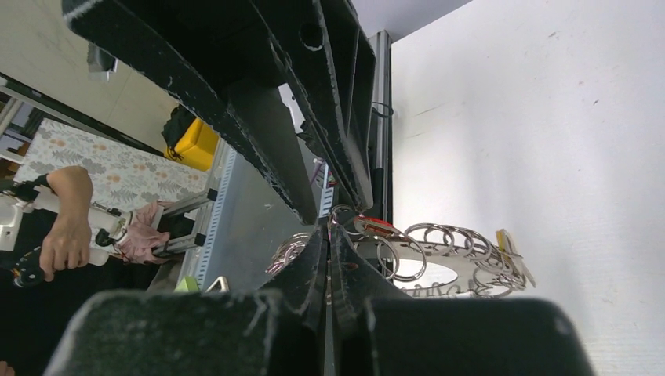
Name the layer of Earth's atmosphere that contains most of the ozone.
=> Most of the ozone is found in the stratosphere.
What distance separates the spot near (71, 227) from the camera?
=> approximately 82.2 cm
At what distance from the camera does the spot at pixel (81, 188) appear?
=> approximately 93.3 cm
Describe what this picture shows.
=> A dark gripper reaches toward a bunch of metal rings on a white surface, while a person's hand holds a white device on the left, with a yellow object behind.
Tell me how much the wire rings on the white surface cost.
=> The photo doesn't show what the rings cost, so I can't tell.
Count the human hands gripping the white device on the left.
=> One hand.
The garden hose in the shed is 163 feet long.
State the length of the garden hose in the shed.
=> The garden hose is 163 feet long.
